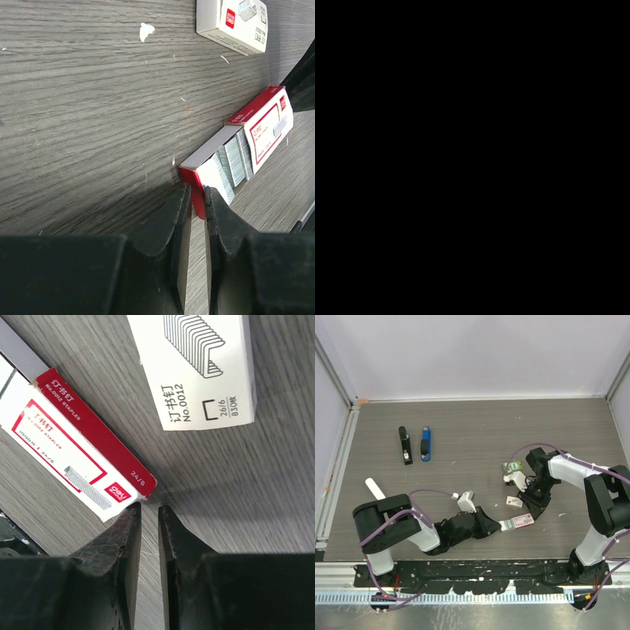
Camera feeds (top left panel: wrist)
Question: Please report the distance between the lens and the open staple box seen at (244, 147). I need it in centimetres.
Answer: The camera is 16.8 centimetres from the open staple box seen at (244, 147).

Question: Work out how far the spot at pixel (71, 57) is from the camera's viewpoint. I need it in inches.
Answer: Looks like 4.2 inches.

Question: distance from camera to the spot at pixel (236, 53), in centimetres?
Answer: It's about 18.2 centimetres away.

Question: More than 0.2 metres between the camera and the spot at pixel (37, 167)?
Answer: no

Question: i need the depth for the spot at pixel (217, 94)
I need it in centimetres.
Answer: Its depth is about 17.0 centimetres.

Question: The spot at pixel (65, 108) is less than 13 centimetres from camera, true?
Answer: yes

